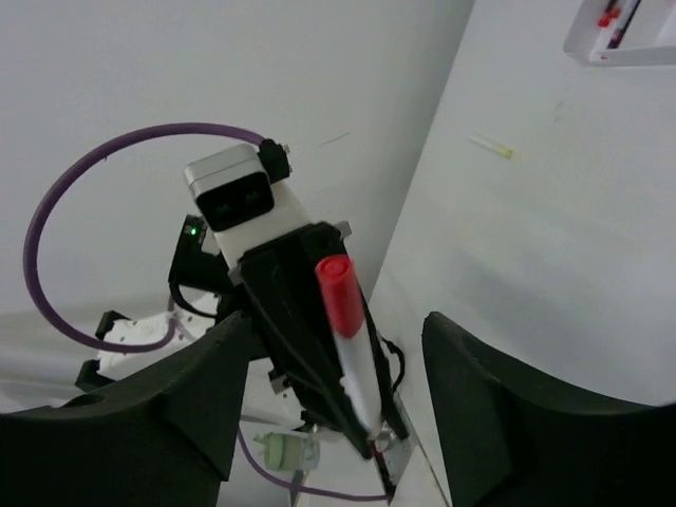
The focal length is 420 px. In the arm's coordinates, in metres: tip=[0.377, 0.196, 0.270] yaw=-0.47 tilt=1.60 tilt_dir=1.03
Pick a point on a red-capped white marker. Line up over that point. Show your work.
Red-capped white marker: pixel (357, 380)
Going straight down, the gripper lands at: (354, 322)
Error right in the picture ≈ -0.034 m
Error up in the picture ≈ -0.003 m
Picture right, in the arm's axes = (cos(yaw), sin(yaw)) = (cos(-0.47), sin(-0.47)) = (0.892, -0.453)
Picture up, in the arm's axes = (-sin(yaw), cos(yaw)) = (0.453, 0.892)
Move = error right × picture right + error up × picture up = -0.034 × (0.892, -0.453) + (-0.003) × (0.453, 0.892) = (-0.032, 0.013) m
Goal = tip + move = (0.377, 0.196) + (-0.032, 0.013) = (0.345, 0.209) m
Distance to move = √((-0.032)² + 0.013²) = 0.035 m
Already lined up (within 0.02 m)? 0.035 ≥ 0.02, so no
